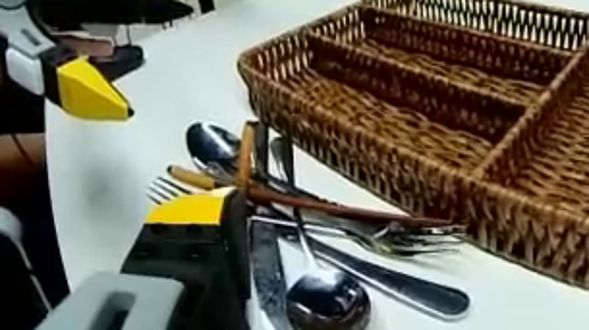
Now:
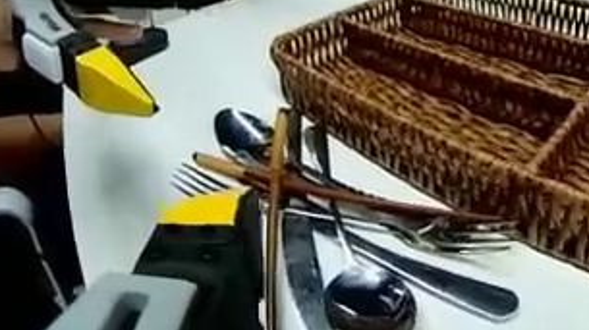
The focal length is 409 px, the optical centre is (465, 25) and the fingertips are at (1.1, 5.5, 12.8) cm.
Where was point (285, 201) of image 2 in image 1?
[252, 209]
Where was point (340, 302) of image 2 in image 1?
[300, 303]
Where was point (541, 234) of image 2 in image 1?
[491, 236]
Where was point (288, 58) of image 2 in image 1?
[254, 73]
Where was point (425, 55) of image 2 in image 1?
[384, 65]
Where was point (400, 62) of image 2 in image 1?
[362, 73]
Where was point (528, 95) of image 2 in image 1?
[481, 102]
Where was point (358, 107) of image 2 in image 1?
[317, 118]
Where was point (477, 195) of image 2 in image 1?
[430, 200]
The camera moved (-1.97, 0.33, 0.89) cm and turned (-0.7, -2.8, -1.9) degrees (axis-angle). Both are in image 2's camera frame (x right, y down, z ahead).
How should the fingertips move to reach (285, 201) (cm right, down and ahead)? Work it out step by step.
In image 1: (252, 209)
Lens distortion: too large to triangulate
Estimated depth ~ 22.1 cm
Right of the camera ~ -11.3 cm
Down from the camera ~ 11.1 cm
From the fingertips = (right, down, depth) - fingertips = (-11.3, 11.1, 22.1) - (1.1, 5.5, 12.8) = (-12.4, 5.6, 9.3) cm
Would closing now pinch that exact spot? no
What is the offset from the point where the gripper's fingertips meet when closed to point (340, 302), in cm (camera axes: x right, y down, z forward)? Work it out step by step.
In image 1: (300, 303)
Lens distortion: too large to triangulate
Estimated depth ~ 14.4 cm
Right of the camera ~ -5.5 cm
Down from the camera ~ 12.2 cm
From the fingertips = (right, down, depth) - fingertips = (-5.5, 12.2, 14.4) - (1.1, 5.5, 12.8) = (-6.6, 6.7, 1.6) cm
Would closing now pinch that exact spot? no
